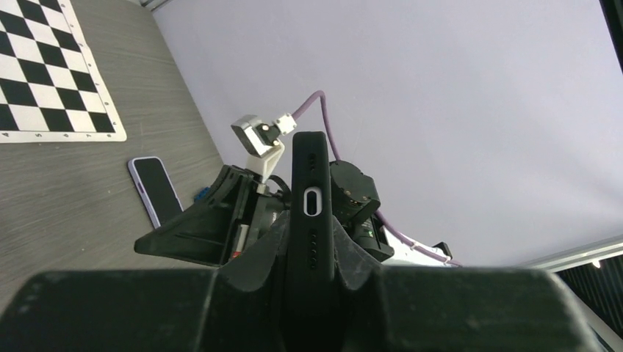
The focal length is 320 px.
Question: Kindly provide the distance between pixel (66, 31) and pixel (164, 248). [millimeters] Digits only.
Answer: 481

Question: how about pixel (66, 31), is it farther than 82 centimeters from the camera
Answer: No

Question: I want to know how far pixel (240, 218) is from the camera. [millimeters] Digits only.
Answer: 321

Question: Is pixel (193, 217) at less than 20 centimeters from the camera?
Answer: No

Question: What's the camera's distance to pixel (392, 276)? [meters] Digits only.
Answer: 0.034

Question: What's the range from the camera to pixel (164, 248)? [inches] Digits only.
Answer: 11.9

